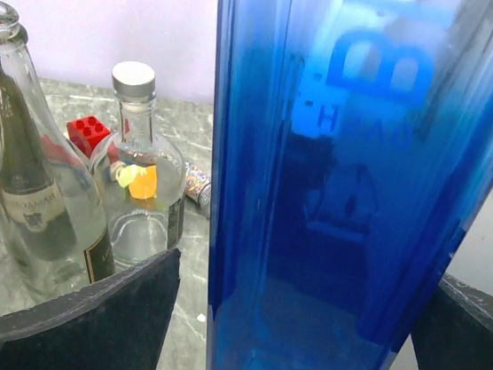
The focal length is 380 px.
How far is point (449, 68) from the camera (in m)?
0.072
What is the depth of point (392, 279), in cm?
10.0
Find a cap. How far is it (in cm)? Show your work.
Pixel: (132, 73)
Edges: (113, 79), (154, 79)
Apparent size = 154 − 113 = 41 px
Real size ≈ 3.1 cm
Depth = focal length × real size ÷ apparent size = 380 × 3.1 ÷ 41 = 28.7 cm
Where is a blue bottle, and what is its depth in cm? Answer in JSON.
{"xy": [379, 92], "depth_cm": 7.6}
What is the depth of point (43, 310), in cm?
8.6
